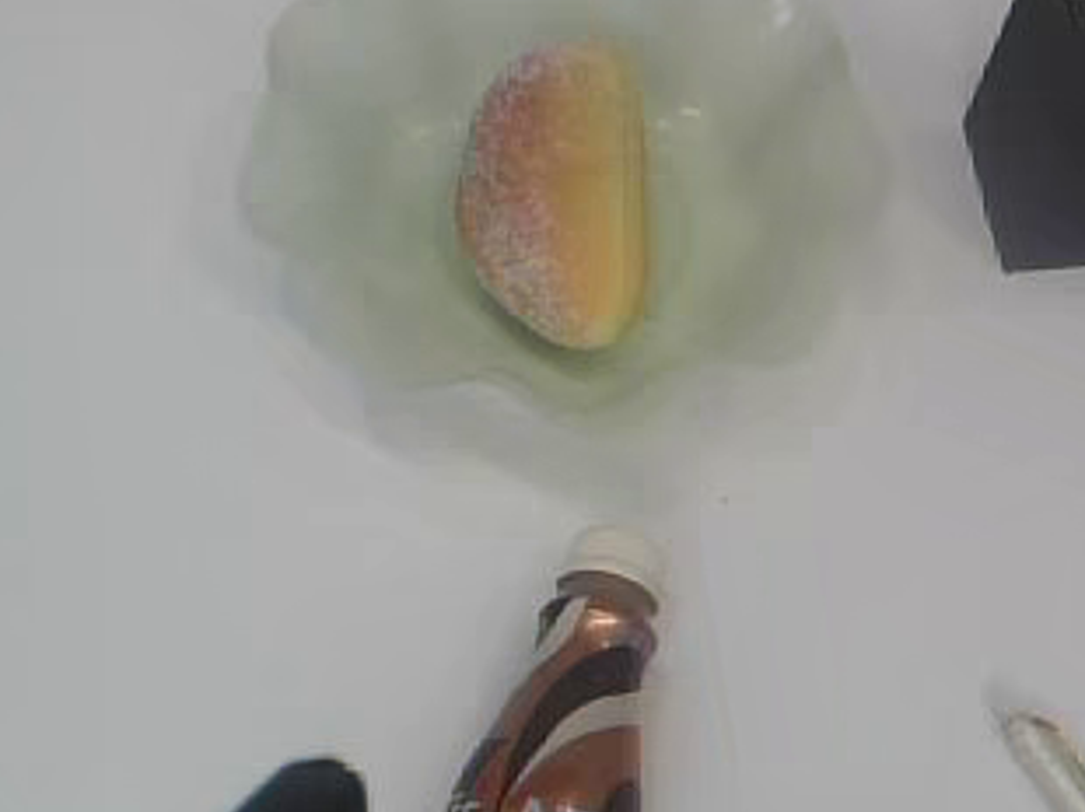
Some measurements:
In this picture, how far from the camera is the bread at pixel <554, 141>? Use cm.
Approximately 58 cm
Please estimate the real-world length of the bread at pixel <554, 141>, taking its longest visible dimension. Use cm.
Approximately 10 cm
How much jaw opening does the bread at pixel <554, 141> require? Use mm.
Approximately 63 mm
